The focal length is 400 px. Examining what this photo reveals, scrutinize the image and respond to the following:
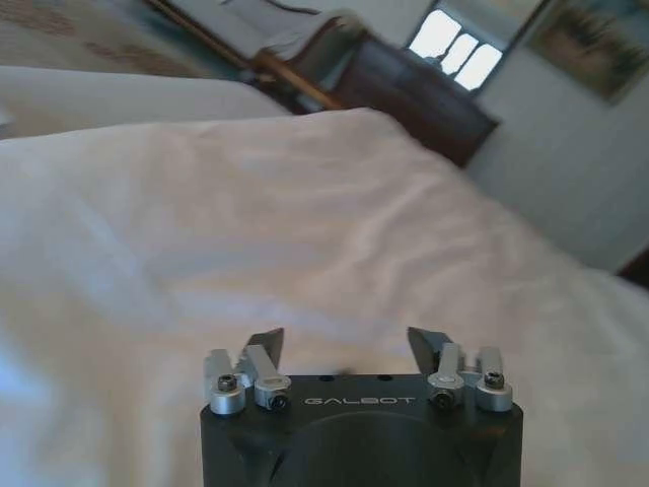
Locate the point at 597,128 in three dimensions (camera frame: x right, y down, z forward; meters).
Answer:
(2.001, -0.897, 2.940)

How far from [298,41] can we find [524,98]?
1.73 metres

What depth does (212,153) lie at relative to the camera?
434 mm

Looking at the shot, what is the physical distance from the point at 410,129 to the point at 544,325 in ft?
7.92

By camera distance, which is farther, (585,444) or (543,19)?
(543,19)

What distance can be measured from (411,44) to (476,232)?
8.864ft

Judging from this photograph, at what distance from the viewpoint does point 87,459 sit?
17.9 cm

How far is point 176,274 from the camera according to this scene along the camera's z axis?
28.8cm

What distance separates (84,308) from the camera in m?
0.23

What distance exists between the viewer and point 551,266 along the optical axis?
1.09 m

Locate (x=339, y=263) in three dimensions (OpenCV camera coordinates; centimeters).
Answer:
(1.4, 1.5, 44.5)

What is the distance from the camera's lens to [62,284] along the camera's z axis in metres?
0.23

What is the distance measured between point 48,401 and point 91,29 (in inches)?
109.42

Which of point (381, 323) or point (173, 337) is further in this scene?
point (381, 323)

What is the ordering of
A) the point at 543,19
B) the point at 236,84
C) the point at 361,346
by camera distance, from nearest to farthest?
the point at 361,346
the point at 236,84
the point at 543,19

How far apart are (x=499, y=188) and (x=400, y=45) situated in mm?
1385

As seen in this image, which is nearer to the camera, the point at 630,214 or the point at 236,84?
the point at 236,84

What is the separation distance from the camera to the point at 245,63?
2.76 meters

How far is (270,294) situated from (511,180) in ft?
10.92

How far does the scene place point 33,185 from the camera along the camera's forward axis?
0.25 metres

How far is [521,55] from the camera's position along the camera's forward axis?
2912 millimetres

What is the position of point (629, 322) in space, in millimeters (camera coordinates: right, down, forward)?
(782, 187, 1030)

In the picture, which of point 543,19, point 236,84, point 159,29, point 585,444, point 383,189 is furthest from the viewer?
point 159,29
